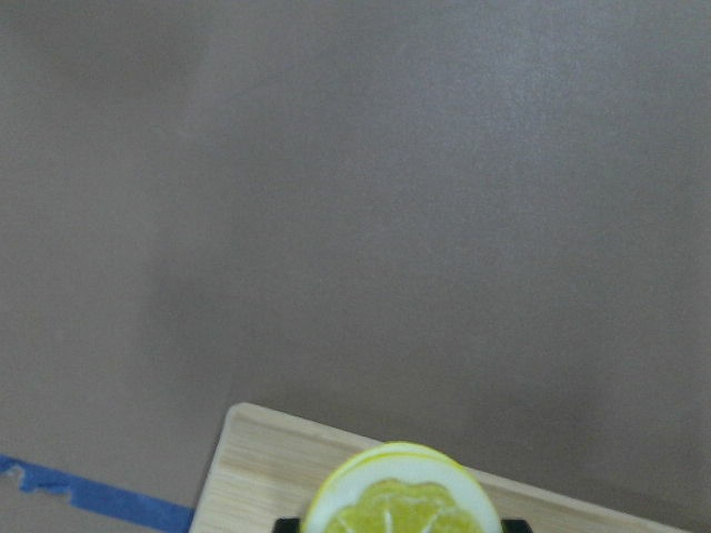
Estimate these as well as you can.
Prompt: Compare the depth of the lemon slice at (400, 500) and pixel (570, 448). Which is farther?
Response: pixel (570, 448)

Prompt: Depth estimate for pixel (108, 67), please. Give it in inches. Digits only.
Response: 8.7

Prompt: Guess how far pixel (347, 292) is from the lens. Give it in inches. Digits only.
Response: 8.1

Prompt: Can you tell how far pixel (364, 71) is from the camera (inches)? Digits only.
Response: 8.8

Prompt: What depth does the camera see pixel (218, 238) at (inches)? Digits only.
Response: 8.2

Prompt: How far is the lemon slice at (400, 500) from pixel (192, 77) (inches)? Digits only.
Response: 7.3

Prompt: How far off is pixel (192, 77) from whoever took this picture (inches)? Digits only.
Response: 8.7

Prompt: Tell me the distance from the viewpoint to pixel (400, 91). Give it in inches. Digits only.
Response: 8.7

